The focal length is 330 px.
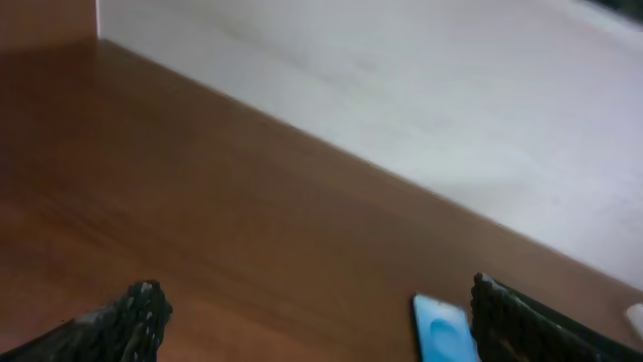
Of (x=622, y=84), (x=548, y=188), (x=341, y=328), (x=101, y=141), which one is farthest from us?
(x=548, y=188)

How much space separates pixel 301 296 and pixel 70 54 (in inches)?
22.26

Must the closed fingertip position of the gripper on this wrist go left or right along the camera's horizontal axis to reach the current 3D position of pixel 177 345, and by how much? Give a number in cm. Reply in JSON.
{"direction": "left", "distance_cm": 11.8}

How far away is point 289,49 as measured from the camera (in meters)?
0.589

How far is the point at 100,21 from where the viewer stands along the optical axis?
63.4 centimetres

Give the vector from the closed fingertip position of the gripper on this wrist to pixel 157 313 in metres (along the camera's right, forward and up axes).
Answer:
(-0.045, -0.005, -0.003)

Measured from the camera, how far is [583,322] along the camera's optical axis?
51.1 cm

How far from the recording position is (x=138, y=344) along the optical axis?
0.082 m

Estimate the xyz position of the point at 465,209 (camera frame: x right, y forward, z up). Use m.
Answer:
(0.291, 0.661, -0.057)

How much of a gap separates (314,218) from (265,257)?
10.9 cm

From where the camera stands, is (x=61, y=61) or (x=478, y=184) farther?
(x=478, y=184)

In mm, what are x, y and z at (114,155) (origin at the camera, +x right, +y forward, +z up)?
(-261, 404, 33)

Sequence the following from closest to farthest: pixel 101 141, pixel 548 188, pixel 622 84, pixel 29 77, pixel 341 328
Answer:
pixel 341 328, pixel 101 141, pixel 29 77, pixel 622 84, pixel 548 188

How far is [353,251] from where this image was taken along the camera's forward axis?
0.435 meters

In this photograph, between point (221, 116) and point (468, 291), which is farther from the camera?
point (221, 116)

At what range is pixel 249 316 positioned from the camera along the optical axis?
0.309 metres

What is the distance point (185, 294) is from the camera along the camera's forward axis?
301 millimetres

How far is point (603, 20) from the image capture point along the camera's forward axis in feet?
1.563

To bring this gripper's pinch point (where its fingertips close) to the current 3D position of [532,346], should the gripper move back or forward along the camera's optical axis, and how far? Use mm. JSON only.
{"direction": "back", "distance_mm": 25}

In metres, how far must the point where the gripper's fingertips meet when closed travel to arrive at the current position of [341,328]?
0.269

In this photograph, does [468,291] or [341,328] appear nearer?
[341,328]

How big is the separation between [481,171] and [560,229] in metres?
0.209

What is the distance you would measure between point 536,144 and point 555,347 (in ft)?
2.047

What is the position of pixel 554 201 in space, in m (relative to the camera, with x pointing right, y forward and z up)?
(0.447, 0.625, -0.039)

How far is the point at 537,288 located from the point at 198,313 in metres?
0.531

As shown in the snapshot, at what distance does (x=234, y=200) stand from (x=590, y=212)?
2.162 ft

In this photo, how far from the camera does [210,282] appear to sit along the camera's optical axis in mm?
321
